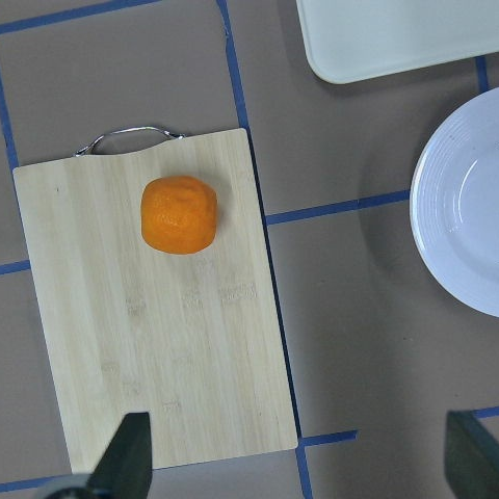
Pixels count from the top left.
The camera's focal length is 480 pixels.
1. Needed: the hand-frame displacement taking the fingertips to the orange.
left by 3in, up by 2in and forward by 10in
